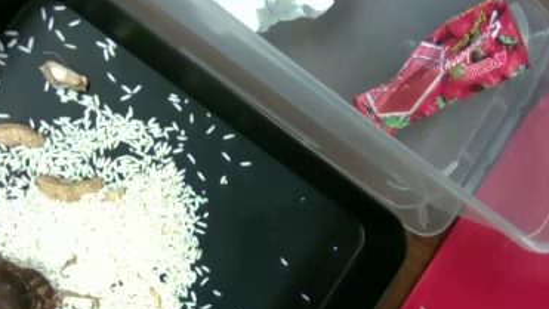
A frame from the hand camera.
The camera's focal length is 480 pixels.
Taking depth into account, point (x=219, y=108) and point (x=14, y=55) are 4.5 inches apart.
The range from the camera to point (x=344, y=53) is 12.5 inches.
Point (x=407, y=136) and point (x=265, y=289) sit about 5.5 inches from each other.
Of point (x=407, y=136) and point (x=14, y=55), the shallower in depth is point (x=14, y=55).
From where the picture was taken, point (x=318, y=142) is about 12.4 inches away.
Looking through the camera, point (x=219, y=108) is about 11.5 inches away.
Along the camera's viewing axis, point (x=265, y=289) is 12.0 inches out.
